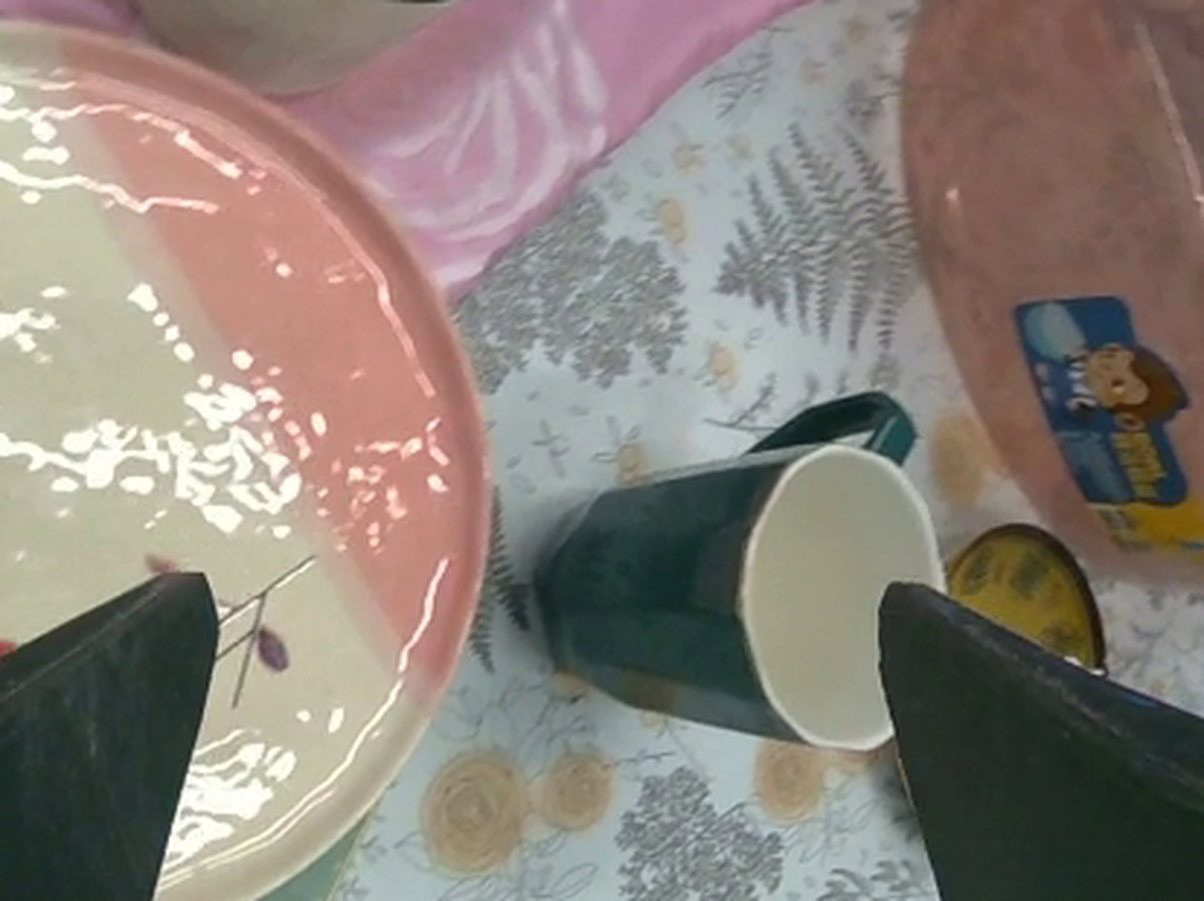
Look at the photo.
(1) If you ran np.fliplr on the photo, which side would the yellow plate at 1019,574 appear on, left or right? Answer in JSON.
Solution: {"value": "left"}
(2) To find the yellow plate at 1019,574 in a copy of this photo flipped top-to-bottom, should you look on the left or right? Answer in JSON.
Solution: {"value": "right"}
